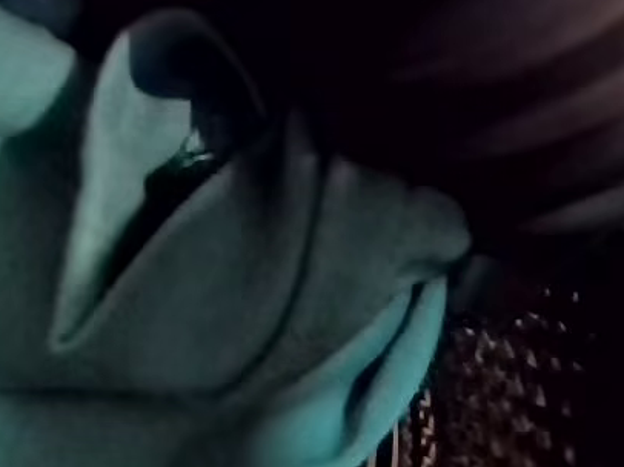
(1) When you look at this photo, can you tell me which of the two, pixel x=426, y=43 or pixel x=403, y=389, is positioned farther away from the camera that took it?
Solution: Pixel x=403, y=389.
